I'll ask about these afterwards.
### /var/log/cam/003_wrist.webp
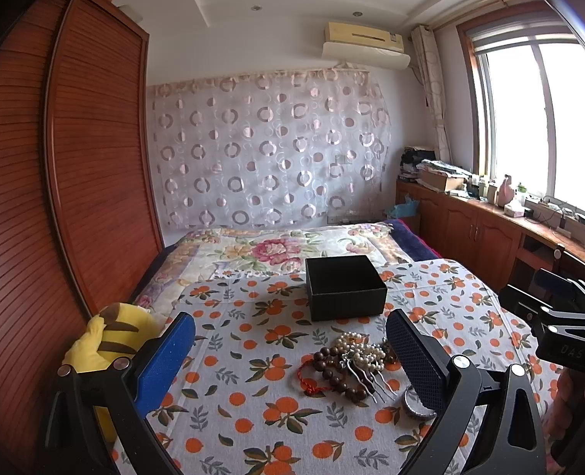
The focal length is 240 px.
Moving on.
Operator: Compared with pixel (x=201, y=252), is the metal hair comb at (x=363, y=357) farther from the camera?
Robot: No.
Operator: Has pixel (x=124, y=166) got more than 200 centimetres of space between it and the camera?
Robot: No.
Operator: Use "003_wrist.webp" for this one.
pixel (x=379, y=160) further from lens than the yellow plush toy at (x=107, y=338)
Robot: Yes.
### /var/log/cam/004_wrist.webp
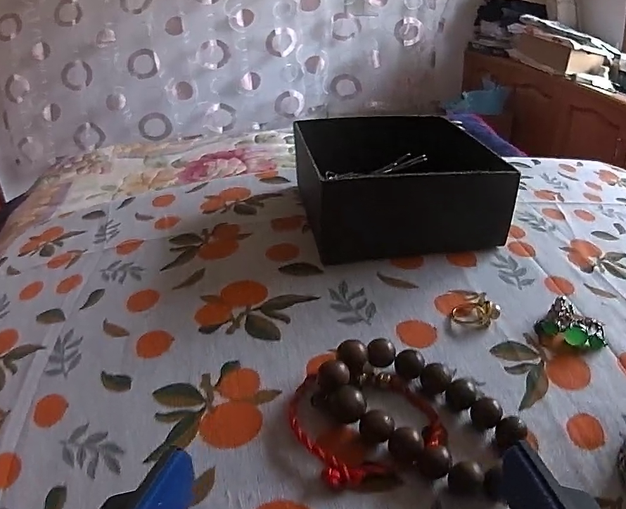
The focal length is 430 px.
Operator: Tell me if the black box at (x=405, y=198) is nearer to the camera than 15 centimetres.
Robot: No.
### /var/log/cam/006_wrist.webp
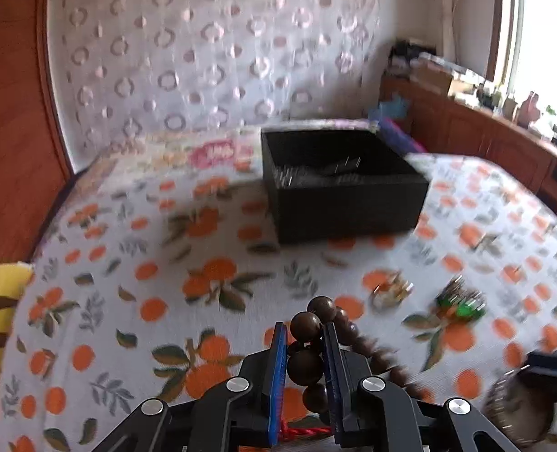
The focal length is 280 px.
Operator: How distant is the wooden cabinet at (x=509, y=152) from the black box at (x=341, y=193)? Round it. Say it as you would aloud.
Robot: One hundred forty-one centimetres.
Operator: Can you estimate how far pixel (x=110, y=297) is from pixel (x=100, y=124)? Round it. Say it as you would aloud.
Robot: Two hundred six centimetres.
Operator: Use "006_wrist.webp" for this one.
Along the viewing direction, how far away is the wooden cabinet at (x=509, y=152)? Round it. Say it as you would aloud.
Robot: One hundred one centimetres.
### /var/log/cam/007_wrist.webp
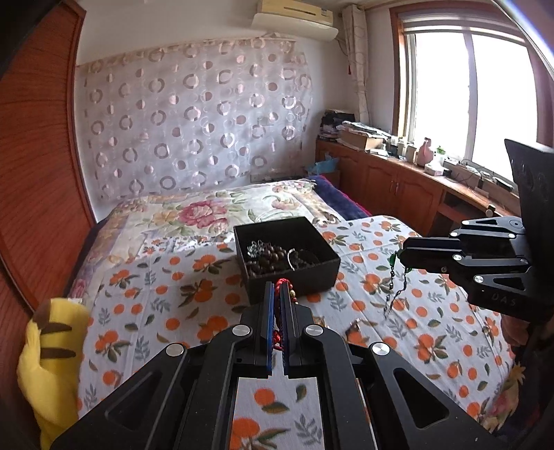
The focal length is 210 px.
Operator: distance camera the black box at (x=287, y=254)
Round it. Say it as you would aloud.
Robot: Thirty-one centimetres.
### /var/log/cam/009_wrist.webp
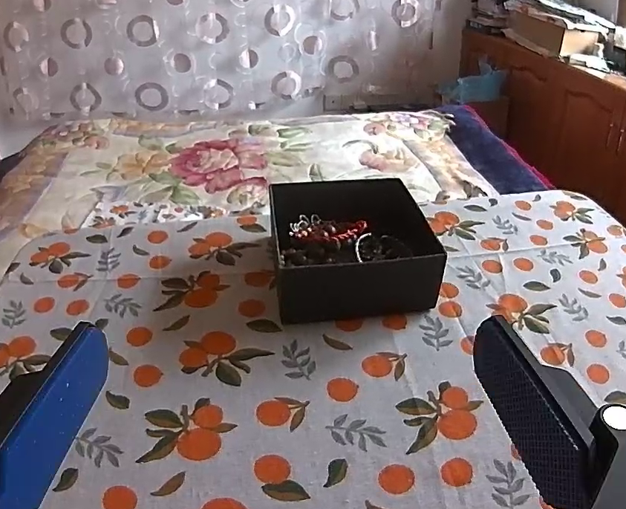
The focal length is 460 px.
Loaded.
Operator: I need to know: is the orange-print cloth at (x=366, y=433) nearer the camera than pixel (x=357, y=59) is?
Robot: Yes.
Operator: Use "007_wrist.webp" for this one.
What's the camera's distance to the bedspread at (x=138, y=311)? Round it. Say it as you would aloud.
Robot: Twenty-five centimetres.
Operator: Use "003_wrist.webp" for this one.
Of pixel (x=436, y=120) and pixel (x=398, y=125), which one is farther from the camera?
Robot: Pixel (x=398, y=125).
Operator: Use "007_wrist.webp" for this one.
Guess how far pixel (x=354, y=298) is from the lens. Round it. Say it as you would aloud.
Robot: Twenty-nine centimetres.
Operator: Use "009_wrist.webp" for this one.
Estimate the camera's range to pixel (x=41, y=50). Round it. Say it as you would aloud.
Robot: One hundred seventy-one centimetres.
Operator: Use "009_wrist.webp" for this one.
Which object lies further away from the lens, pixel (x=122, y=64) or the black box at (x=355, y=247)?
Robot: Pixel (x=122, y=64).
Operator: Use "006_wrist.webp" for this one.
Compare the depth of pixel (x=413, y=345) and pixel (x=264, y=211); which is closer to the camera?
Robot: Pixel (x=413, y=345).
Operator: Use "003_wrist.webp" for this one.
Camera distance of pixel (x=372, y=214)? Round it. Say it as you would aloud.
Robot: Two hundred thirty-one centimetres.
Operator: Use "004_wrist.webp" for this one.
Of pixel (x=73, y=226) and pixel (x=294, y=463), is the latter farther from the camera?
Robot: No.
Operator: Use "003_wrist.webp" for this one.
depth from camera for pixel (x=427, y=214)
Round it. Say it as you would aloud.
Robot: One hundred eighty-one centimetres.
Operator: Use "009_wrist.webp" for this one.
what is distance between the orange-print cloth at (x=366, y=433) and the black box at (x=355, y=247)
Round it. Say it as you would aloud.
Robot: Sixteen centimetres.
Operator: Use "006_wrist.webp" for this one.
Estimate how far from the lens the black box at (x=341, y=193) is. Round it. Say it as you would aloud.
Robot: Twenty centimetres.
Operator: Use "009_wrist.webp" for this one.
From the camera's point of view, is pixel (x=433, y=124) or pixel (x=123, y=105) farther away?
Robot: Pixel (x=123, y=105).
